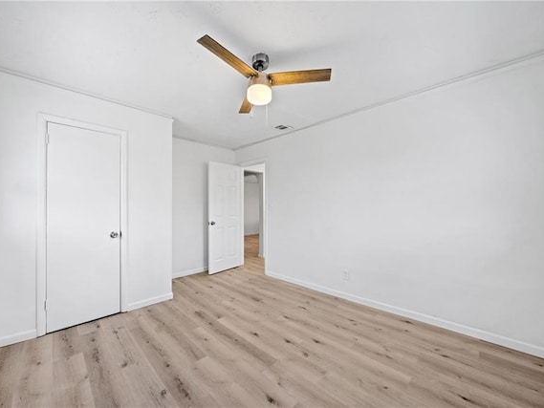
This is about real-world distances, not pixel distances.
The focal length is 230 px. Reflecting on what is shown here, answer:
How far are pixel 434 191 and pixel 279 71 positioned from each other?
2.00 meters

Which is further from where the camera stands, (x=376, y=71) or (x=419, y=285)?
(x=419, y=285)

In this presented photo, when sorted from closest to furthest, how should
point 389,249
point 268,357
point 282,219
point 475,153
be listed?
point 268,357 → point 475,153 → point 389,249 → point 282,219

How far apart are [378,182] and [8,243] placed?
3.85m

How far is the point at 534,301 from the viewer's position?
2.05 metres

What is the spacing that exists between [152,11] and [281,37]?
86 centimetres

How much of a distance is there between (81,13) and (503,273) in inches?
151

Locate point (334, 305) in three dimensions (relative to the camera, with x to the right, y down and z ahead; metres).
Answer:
(0.78, 1.29, 3.00)

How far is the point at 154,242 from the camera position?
300cm

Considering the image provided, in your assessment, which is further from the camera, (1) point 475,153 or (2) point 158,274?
(2) point 158,274

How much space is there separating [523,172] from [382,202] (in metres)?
1.17

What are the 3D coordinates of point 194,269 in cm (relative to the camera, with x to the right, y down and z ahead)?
(-145, 122, 428)

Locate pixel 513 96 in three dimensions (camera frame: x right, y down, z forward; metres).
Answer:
(2.11, -0.94, 2.13)

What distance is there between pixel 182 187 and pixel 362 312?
133 inches

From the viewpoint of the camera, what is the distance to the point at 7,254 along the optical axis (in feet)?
6.61

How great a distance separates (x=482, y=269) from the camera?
2.26 m

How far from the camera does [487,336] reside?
223 centimetres

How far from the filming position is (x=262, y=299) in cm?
315

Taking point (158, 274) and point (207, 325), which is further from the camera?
point (158, 274)

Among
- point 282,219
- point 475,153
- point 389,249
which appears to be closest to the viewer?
point 475,153

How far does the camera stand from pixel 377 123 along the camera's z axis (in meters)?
2.93

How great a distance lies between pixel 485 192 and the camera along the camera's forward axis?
225cm

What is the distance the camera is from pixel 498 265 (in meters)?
2.19
